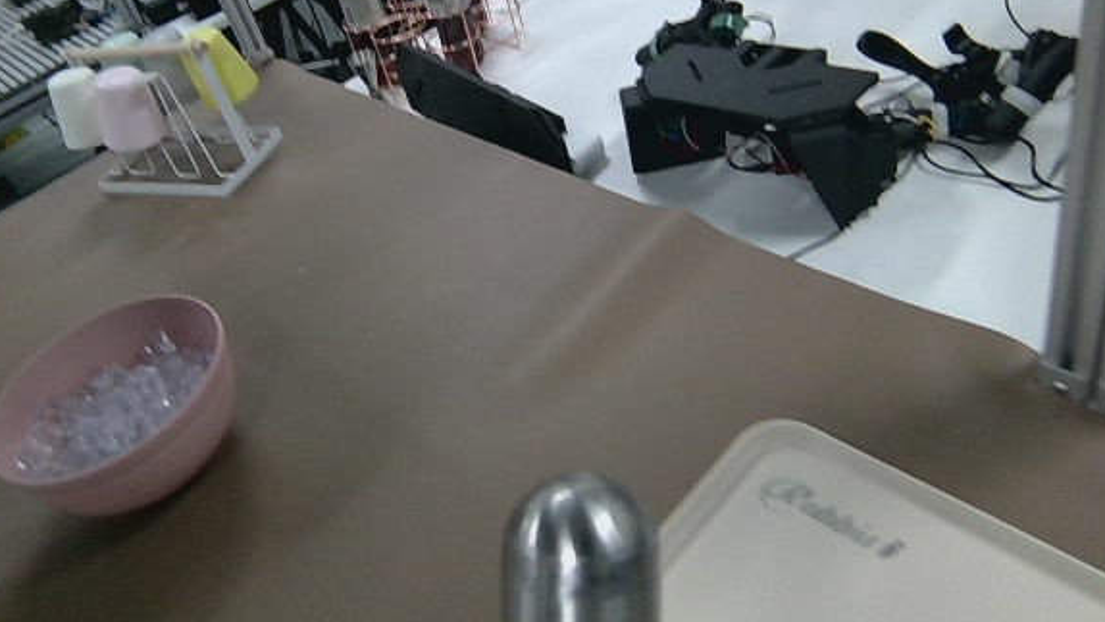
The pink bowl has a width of nineteen centimetres.
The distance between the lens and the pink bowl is sixty-five centimetres.
